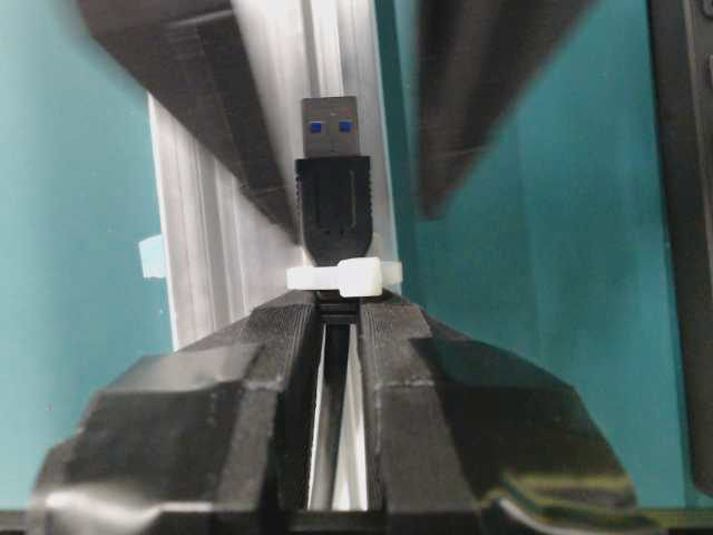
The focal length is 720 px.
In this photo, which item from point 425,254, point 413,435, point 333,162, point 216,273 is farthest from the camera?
point 425,254

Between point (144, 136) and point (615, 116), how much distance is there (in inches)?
5.69

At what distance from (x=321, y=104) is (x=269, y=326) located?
0.054 metres

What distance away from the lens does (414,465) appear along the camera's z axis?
0.220ft

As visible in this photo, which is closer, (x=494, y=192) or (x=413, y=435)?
(x=413, y=435)

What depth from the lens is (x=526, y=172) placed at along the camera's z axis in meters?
0.225

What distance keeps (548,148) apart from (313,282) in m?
0.112

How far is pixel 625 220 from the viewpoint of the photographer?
22.8 cm

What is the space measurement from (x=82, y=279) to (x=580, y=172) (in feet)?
0.507

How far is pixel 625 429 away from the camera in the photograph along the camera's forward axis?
230mm

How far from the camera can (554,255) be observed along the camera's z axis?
0.227 metres

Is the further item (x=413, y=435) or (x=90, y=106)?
(x=90, y=106)

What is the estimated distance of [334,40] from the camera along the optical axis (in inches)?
7.83

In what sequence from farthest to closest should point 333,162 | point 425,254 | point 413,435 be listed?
1. point 425,254
2. point 333,162
3. point 413,435

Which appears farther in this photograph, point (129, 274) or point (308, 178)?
point (129, 274)

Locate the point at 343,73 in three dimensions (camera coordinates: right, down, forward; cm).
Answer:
(-0.3, -5.7, 20.0)

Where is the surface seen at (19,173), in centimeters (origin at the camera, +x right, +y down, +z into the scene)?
(-9.8, -3.1, 20.9)

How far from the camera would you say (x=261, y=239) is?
19.6cm

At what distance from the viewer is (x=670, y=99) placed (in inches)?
8.77

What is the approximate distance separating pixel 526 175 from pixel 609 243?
34 mm

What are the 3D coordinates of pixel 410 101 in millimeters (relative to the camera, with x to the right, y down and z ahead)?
(17, -54, 222)

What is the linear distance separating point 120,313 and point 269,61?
0.084 meters

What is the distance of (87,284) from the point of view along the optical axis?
210 mm
